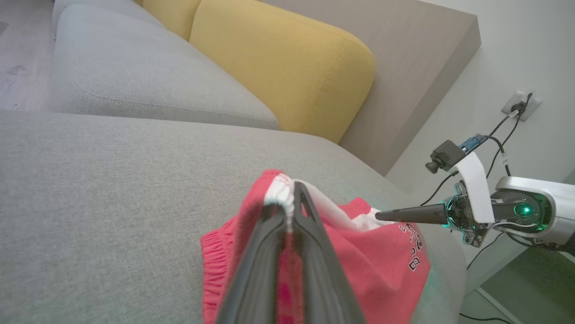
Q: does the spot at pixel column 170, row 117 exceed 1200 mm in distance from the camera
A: No.
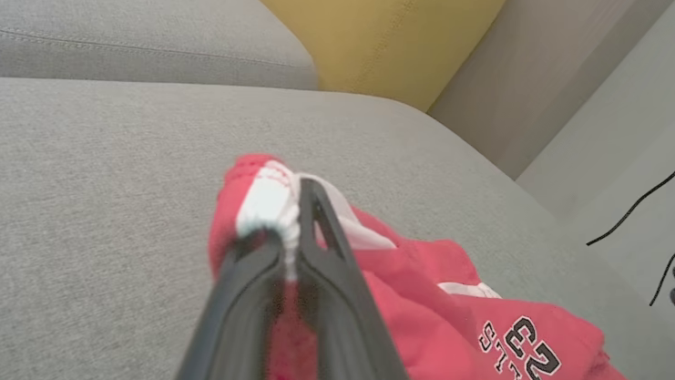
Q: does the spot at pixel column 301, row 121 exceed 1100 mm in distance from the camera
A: No.
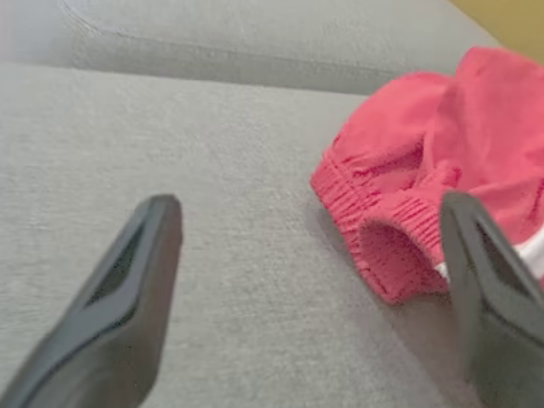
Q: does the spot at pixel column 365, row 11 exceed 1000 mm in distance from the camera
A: No.
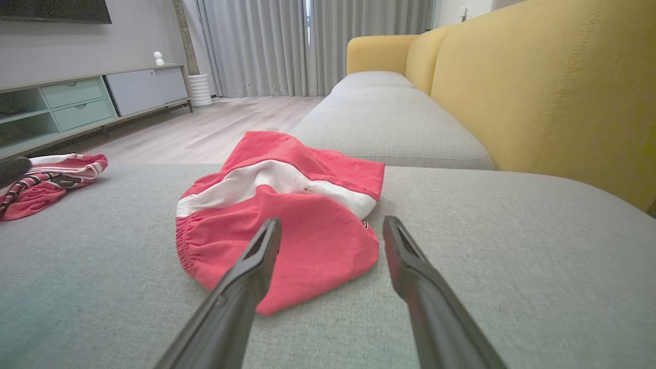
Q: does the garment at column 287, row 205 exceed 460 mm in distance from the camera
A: No.
